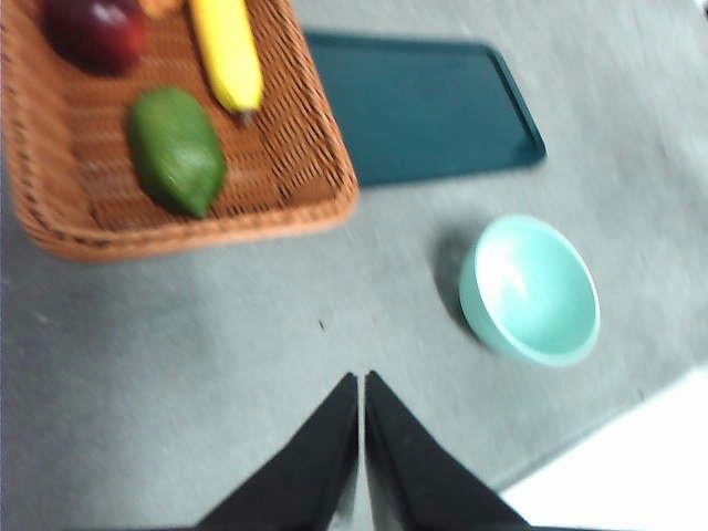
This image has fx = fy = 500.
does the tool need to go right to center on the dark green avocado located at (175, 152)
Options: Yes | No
No
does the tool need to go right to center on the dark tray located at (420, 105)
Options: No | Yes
Yes
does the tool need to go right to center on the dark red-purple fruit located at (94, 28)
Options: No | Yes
No
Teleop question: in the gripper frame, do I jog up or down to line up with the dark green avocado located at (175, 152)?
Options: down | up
up
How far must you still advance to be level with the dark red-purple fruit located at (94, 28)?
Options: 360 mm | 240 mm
240 mm
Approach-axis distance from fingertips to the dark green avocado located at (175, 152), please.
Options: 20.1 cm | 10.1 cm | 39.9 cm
20.1 cm
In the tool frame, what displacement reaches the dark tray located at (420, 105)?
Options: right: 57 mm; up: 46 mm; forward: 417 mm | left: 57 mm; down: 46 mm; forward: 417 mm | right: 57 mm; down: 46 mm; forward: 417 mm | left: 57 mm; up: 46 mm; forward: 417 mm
right: 57 mm; up: 46 mm; forward: 417 mm
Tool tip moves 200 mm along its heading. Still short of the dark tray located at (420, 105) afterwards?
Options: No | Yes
Yes
